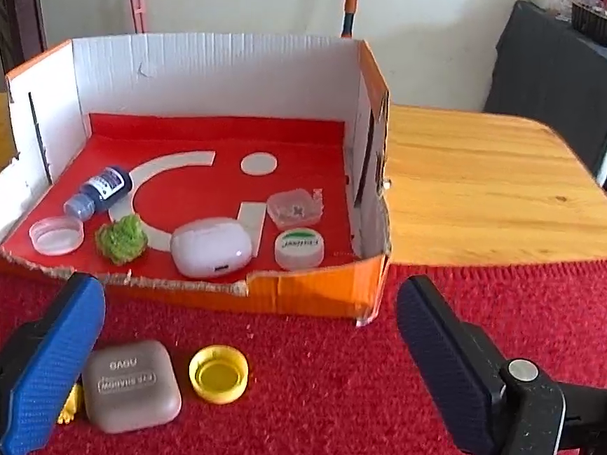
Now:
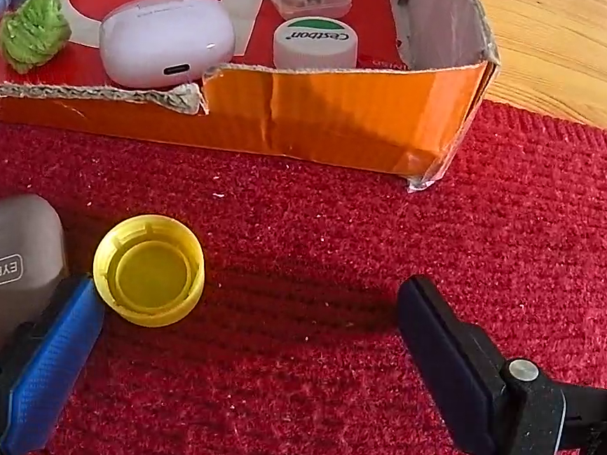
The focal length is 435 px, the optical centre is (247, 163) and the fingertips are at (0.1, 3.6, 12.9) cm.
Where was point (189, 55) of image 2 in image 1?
[228, 259]
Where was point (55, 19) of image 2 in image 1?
[140, 233]
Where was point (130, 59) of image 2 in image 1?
[195, 265]
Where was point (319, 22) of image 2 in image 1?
[301, 233]
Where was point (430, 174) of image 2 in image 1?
[367, 315]
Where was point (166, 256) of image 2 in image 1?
[224, 367]
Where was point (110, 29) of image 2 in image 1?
[178, 244]
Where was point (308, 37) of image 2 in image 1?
[294, 245]
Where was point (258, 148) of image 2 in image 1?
[270, 310]
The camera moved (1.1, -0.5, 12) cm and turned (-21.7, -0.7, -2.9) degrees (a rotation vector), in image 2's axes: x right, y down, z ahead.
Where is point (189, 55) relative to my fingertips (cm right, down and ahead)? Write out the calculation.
Match in image 1: (228, 259)
Lens distortion: small
Without the rotation = (228, 259) rotated by (21.7, 0.7, 2.9) degrees = (233, 91)
Shift in x = 233 - 189 = 44 px
Pixels from centre = 233 - 247 = -14 px
Depth = (focal length * move right - pixels from centre * move ahead) / shift = (435 * 1.1 - (-14) * 12) / 44 = (478.5 - (-168)) / 44 = 646.5 / 44 = 14.7 cm
Right of the camera = (x - centre x) * depth / focal length = (189 - 247) * 14.7 / 435 = -2.0 cm
Down from the camera = (y - centre y) * depth / focal length = (55 - 163) * 14.7 / 435 = -3.6 cm
Offset = (right, down, depth) - fingertips = (-2.0, -3.6, 14.7) - (0.1, 3.6, 12.9) = (-2.1, -7.2, 1.8) cm
Between the fingers? no
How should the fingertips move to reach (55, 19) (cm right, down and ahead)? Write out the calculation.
Match in image 1: (140, 233)
Lens distortion: too large to triangulate
Depth: about 15.8 cm
Right of the camera: about -7.8 cm
Down from the camera: about -5.9 cm
Offset = (right, down, depth) - fingertips = (-7.8, -5.9, 15.8) - (0.1, 3.6, 12.9) = (-7.9, -9.5, 2.9) cm
Between the fingers? no
